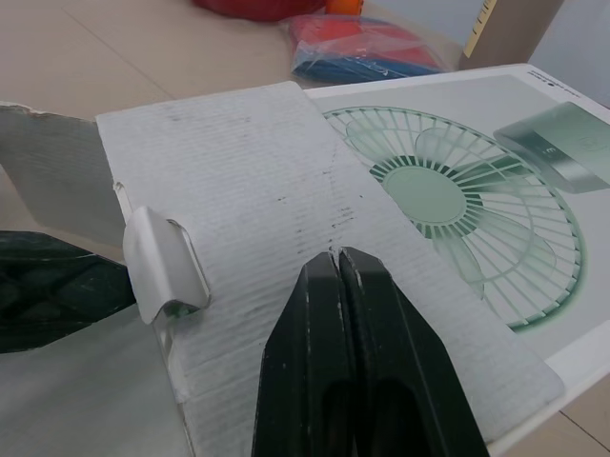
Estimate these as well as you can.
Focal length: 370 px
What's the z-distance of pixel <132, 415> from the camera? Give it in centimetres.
14.4 cm.
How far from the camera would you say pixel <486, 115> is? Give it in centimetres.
17.8 cm.
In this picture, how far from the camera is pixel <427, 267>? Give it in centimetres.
11.0 cm.
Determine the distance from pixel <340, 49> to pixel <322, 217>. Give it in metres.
0.278 m.
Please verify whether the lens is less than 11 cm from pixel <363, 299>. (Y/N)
Y.
